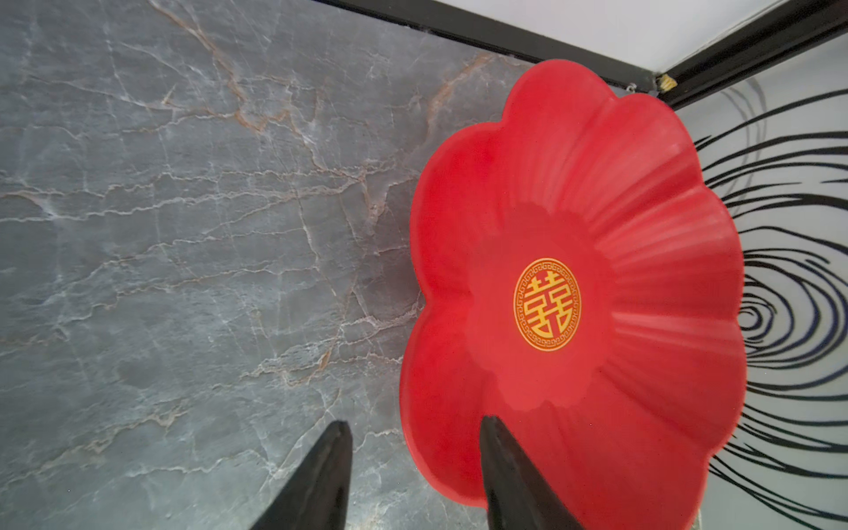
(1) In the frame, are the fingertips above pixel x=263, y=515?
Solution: yes
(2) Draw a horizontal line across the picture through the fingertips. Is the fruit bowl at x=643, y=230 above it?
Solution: yes
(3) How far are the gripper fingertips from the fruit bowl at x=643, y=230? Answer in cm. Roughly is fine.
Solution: about 22 centimeters
